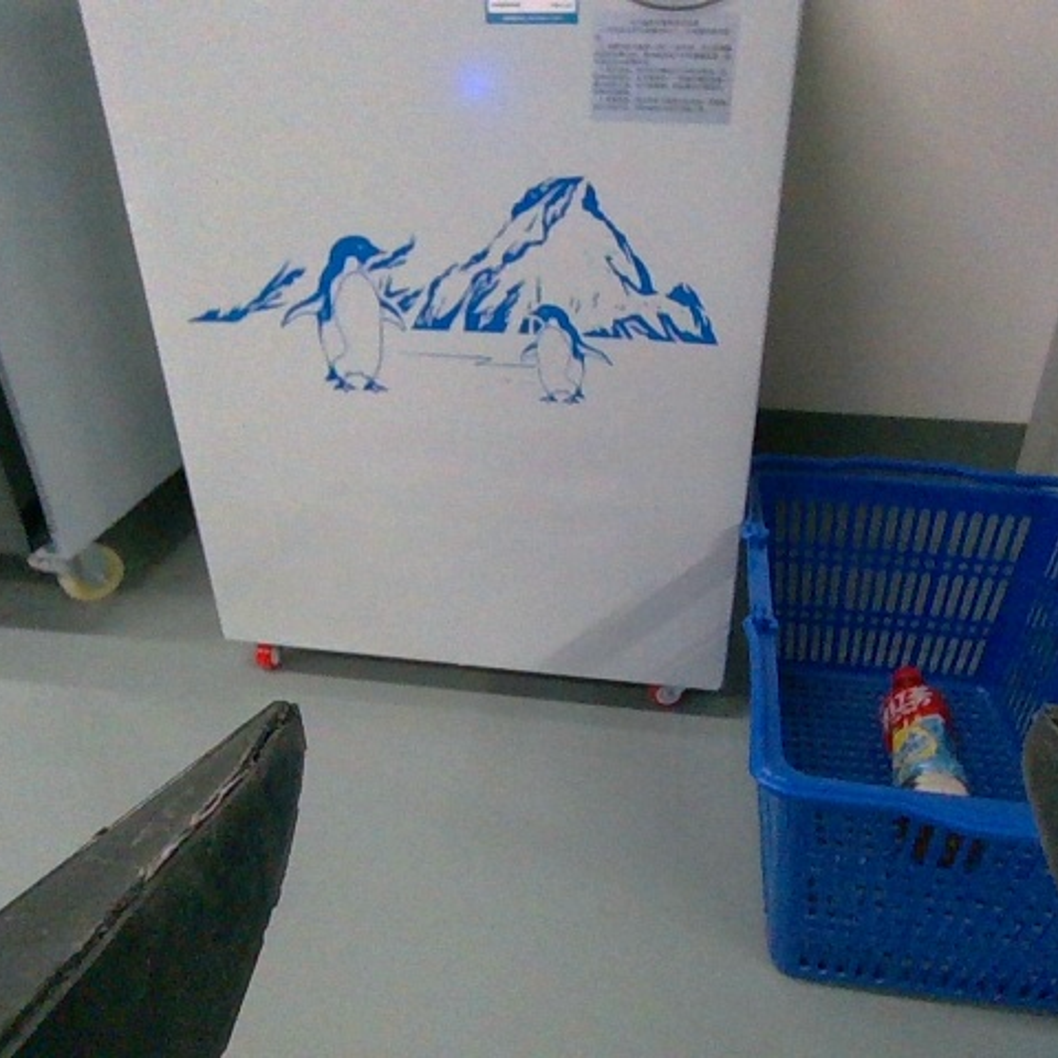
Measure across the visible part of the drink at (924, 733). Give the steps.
True span: about 5.4 cm
Opposite edges: (886, 743), (946, 728)
Apparent span = sqrt((946 - 886)^2 + (743 - 728)^2) = 62 px
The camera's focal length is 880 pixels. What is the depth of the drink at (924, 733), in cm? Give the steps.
Distance from the camera = focal length * true span / apparent span = 880 * 5.4 / 62 = 76.6 cm
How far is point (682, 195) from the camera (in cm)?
63.9
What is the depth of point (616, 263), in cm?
67.2
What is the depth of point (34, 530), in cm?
87.4
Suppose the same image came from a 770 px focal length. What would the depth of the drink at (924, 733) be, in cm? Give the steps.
Distance from the camera = focal length * true span / apparent span = 770 * 5.4 / 62 = 67.1 cm
